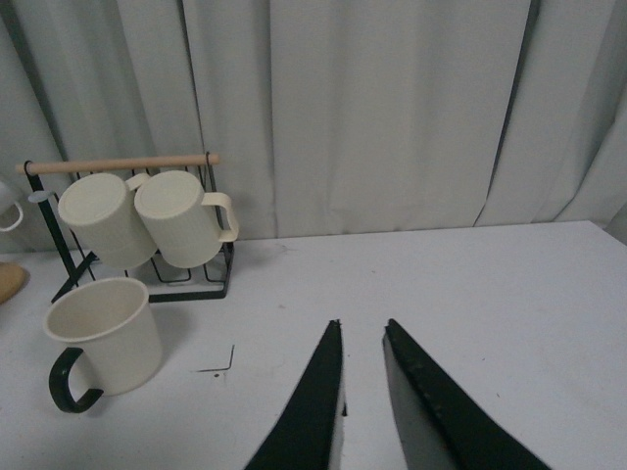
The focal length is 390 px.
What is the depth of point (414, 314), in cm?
49.4
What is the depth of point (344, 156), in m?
0.568
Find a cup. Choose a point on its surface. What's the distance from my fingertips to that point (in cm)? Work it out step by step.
Where the fingertips would meet: pixel (344, 327), depth ~ 10.0 cm
Cup: pixel (116, 332), depth ~ 35.4 cm
Ahead = object depth - fingertip depth = 35.4 - 10.0 = 25.4 cm
Right of the fingertips ~ -18.9 cm
Down from the fingertips ~ 6.2 cm
Total distance = sqrt(ahead**2 + right**2 + down**2) = sqrt(25.4**2 + (-18.9)**2 + 6.2**2) = 32.3 cm
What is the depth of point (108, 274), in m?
0.567
